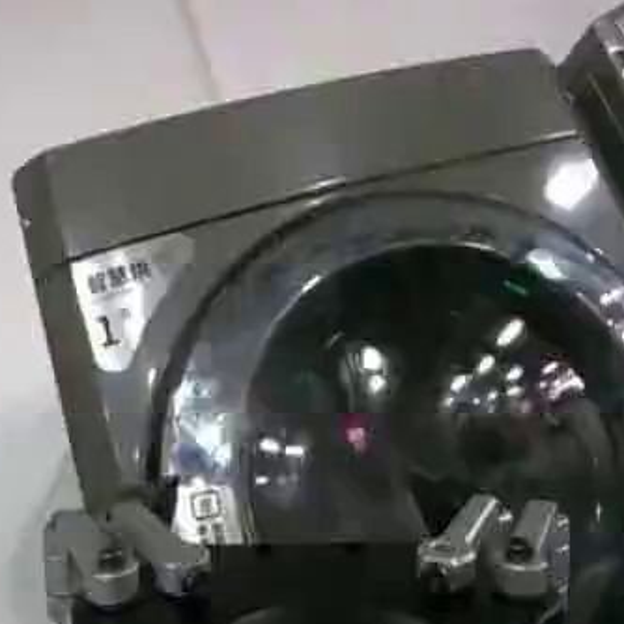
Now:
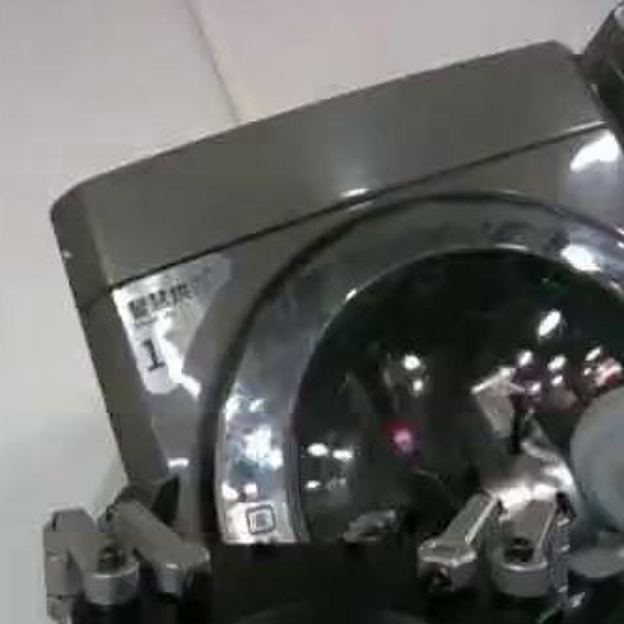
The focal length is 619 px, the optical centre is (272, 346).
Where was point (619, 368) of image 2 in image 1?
[576, 383]
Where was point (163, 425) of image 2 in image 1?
[114, 403]
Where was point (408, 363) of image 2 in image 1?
[366, 357]
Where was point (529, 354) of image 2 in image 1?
[489, 359]
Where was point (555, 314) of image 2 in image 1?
[518, 322]
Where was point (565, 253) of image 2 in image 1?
[532, 258]
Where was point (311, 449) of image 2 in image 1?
[262, 440]
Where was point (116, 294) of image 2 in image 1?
[74, 267]
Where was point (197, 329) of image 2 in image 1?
[154, 308]
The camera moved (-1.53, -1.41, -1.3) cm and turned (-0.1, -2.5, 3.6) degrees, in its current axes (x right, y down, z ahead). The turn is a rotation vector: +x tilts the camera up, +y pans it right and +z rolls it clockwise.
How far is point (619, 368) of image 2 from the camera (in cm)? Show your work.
In image 1: (576, 383)
Lens distortion: small
With the camera's turn undone = (576, 383) rotated by (0.1, 2.5, -3.6) degrees = (612, 362)
Disparity in x = 612 − 619 = -7 px, too small to triangulate
Estimated depth ≈ 64.3 cm
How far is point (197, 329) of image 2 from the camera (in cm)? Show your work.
In image 1: (154, 308)
Lens distortion: small
With the camera's turn undone = (154, 308) rotated by (0.1, 2.5, -3.6) degrees = (180, 314)
Disparity in x = 180 − 197 = -17 px
Pixels from centre = 180 − 272 = -92 px
Depth = (focal length × move right − pixels from centre × move ahead) / disparity = (619 × (-1.53) − (-92) × (-1.3)) / (-17) = (-947.07 − 119.6) / (-17) = -1066.67 / (-17) = 62.7 cm
